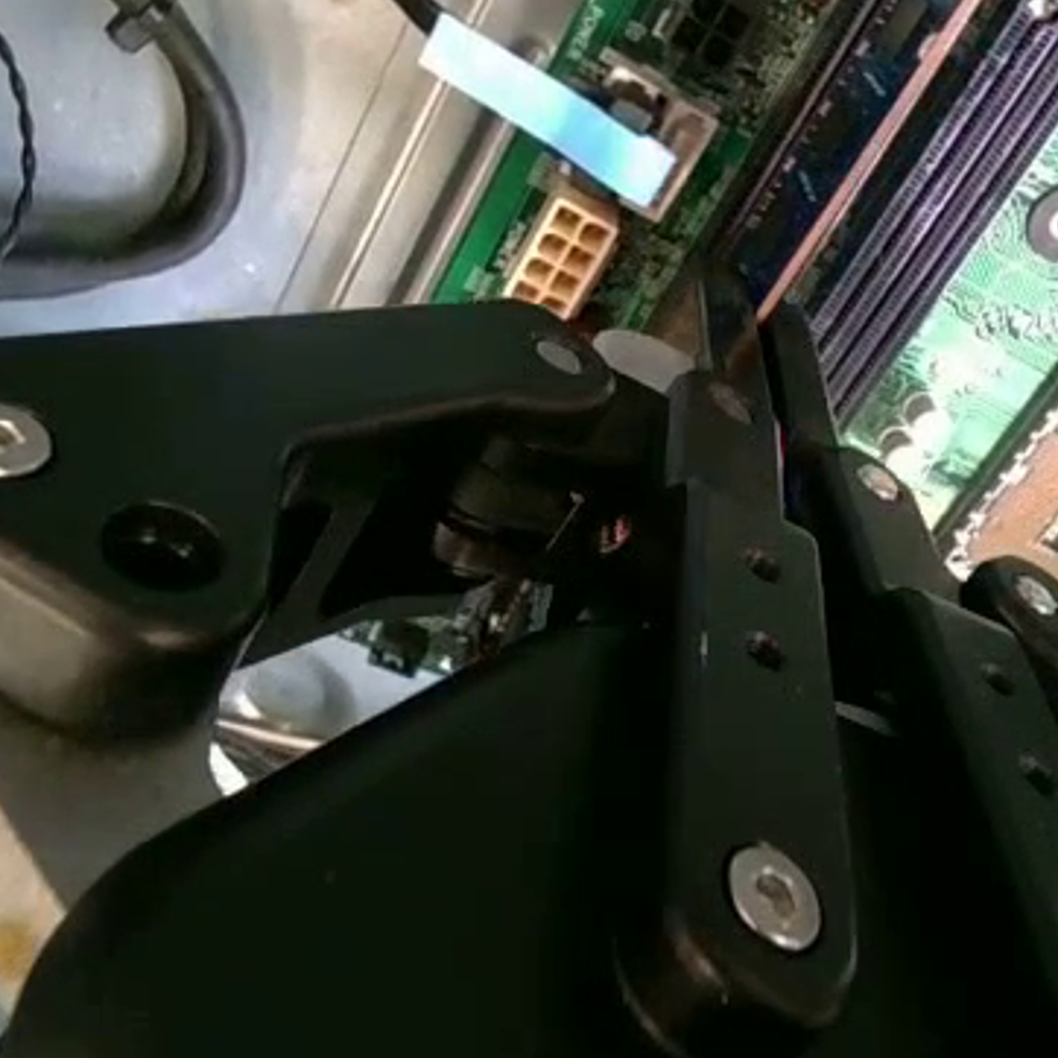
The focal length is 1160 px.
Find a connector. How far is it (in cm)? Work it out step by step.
Position in the image: (565, 249)
Edge pixels: (528, 234), (601, 270)
Apparent size = √((601 - 528)² + (270 - 234)²) = 81 px
Physical size ≈ 1.2 cm
Distance = focal length × physical size / apparent size = 1160 × 1.2 / 81 = 17.2 cm
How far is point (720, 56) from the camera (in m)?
0.15
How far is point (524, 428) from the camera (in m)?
0.11
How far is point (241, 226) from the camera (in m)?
0.19
